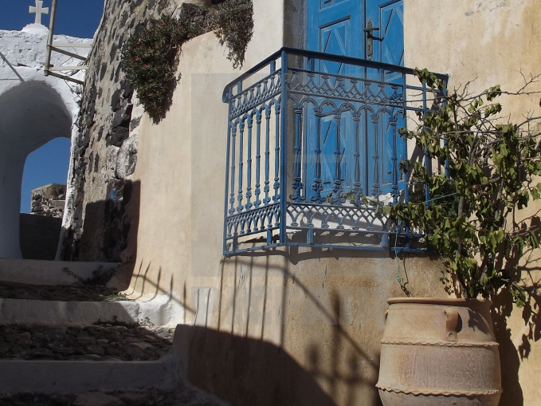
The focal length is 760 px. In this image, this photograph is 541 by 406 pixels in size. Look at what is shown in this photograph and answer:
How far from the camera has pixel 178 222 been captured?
20.4 ft

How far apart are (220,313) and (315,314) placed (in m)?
0.92

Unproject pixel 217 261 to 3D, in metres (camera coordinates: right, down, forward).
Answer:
(-0.40, 0.43, 5.75)

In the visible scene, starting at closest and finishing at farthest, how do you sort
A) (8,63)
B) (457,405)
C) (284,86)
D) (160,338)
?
1. (457,405)
2. (284,86)
3. (160,338)
4. (8,63)

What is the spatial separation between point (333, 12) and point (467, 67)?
159 centimetres

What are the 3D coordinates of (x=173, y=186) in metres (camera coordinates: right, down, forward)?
(-0.82, -0.14, 6.45)

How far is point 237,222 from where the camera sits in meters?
4.52

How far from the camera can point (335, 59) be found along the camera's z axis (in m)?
4.22

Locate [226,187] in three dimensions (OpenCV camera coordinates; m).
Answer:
(-0.27, -0.10, 4.78)

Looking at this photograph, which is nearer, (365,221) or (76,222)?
(365,221)

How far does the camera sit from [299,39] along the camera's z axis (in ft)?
18.8

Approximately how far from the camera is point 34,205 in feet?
56.2

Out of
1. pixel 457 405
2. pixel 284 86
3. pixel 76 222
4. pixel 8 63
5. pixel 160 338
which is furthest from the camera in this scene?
pixel 8 63

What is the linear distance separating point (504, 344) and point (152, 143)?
13.5 feet

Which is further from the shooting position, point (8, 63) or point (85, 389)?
point (8, 63)

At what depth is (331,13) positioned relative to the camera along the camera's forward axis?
561 centimetres

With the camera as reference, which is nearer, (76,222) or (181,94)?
(181,94)

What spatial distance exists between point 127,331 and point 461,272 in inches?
108

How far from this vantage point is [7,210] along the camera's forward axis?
502 inches

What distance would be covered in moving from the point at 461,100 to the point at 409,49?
0.61 metres

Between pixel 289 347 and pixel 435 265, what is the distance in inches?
36.1

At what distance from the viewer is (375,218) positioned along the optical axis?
13.8 ft

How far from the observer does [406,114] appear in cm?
454
